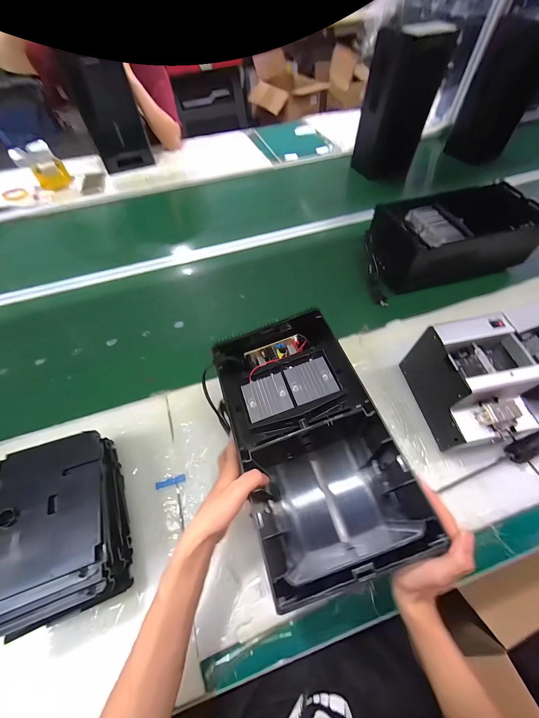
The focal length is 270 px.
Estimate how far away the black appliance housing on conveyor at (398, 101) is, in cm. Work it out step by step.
Edges: (422, 22), (369, 180)
Real span ≈ 55.2 cm
Span in the image = √((422 - 369)² + (180 - 22)²) = 167 px
Distance = focal length × real span / span in the image = 270 × 55.2 / 167 = 89.2 cm
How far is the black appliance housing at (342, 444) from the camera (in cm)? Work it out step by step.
Edges: (267, 324), (364, 580)
Real span ≈ 42.5 cm
Span in the image = √((364 - 267)² + (580 - 324)²) = 274 px
Distance = focal length × real span / span in the image = 270 × 42.5 / 274 = 41.9 cm
